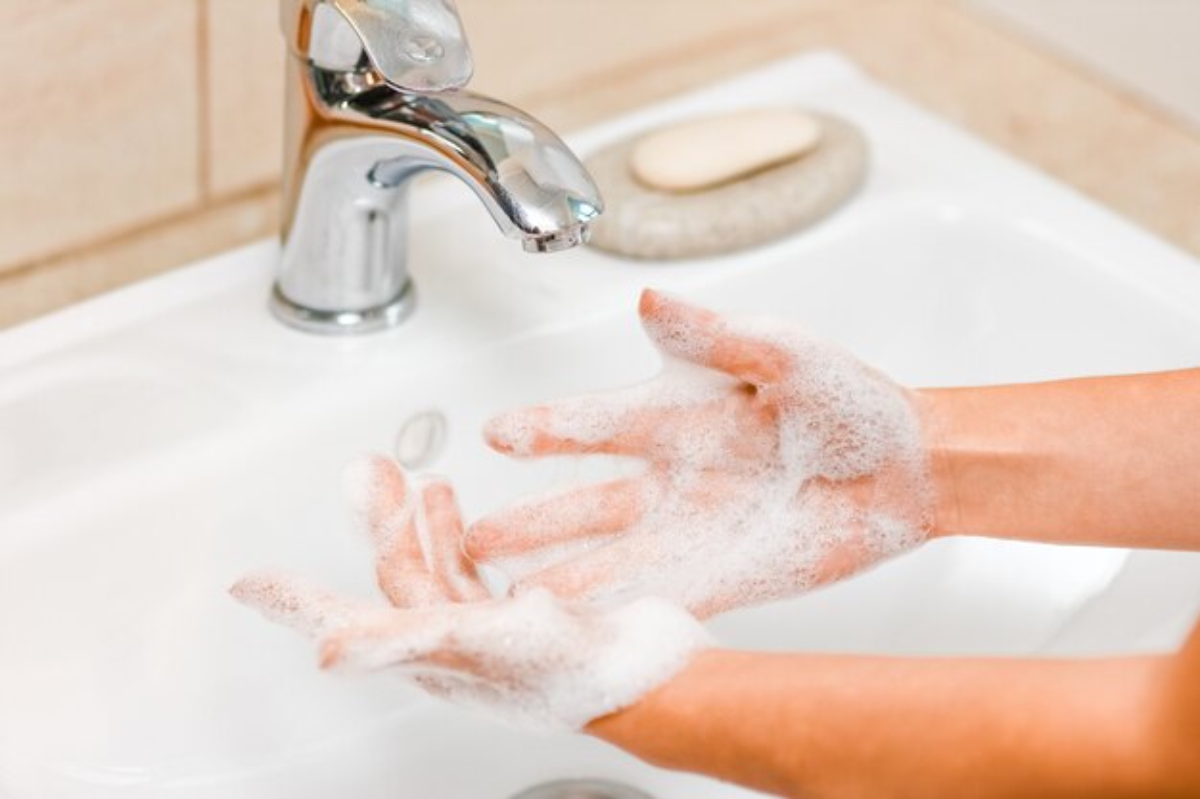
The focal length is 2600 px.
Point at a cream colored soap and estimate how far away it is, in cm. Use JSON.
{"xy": [721, 148], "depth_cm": 113.1}
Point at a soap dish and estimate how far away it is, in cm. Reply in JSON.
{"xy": [725, 202], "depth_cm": 112.1}
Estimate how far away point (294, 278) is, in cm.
105.6
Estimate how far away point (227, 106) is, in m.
1.097
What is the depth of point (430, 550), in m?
0.955
